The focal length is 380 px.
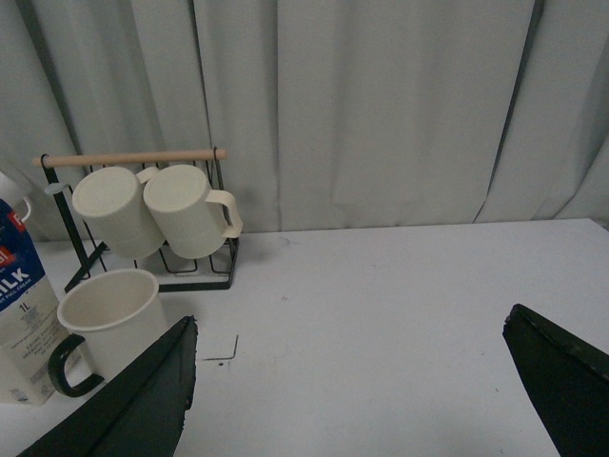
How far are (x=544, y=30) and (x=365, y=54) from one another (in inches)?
8.91

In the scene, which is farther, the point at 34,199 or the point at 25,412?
the point at 34,199

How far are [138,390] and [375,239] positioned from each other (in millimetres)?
589

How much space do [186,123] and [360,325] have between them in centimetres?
35.7

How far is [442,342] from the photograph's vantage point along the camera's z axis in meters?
0.439

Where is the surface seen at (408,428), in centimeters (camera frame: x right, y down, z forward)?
(9.6, 18.1, 34.7)

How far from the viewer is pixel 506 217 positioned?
670mm

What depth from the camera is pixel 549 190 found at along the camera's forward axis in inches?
25.03

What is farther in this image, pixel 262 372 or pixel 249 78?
pixel 249 78

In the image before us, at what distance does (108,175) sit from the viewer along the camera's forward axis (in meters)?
0.442

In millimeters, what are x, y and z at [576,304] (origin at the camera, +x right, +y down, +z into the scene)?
(355, 93, 492)

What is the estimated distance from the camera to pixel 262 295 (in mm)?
518

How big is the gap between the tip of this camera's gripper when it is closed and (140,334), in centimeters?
33.1

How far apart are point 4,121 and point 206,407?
1.548ft

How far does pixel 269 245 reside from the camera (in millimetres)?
630

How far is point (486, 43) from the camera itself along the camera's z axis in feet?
1.599

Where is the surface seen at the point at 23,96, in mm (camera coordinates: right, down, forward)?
(-371, -180, 494)

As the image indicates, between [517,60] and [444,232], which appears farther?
[444,232]

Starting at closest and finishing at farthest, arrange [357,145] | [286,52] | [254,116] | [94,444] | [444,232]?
1. [94,444]
2. [286,52]
3. [254,116]
4. [357,145]
5. [444,232]

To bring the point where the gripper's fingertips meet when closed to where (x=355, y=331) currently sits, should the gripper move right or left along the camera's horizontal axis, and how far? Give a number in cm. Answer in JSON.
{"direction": "right", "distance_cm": 5.3}

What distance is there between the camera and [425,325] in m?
0.463

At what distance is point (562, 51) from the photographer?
1.608 ft

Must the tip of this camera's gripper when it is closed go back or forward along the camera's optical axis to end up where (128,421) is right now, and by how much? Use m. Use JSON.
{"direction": "back", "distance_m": 0.032}

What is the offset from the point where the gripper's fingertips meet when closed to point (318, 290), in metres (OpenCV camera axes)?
(0.011, 0.057, 0.424)

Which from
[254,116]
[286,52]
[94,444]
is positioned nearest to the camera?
[94,444]

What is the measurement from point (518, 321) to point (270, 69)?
0.478 meters
